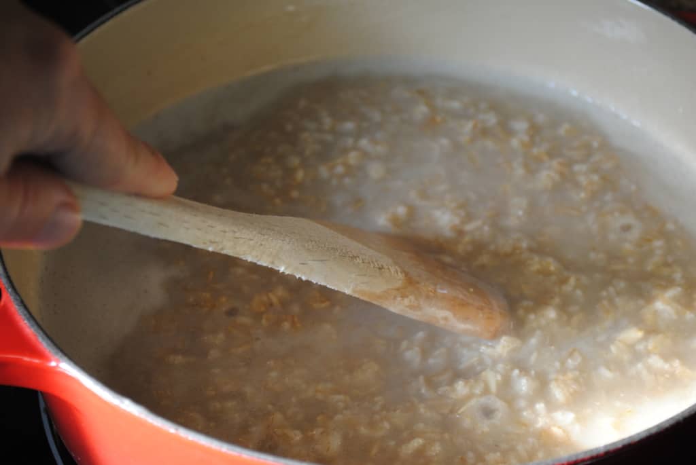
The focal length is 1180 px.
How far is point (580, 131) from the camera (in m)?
0.604
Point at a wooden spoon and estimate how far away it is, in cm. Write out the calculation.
Pixel: (313, 256)
Edge pixels: (73, 190), (504, 308)
Apparent span = √((504 − 73)² + (308 − 190)²) = 447 px
Actual span ≈ 17.0 cm
Distance from the camera = focal length × actual span / apparent span = 1180 × 17.0 / 447 = 44.9 cm
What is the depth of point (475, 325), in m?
0.481
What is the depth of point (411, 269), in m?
0.478
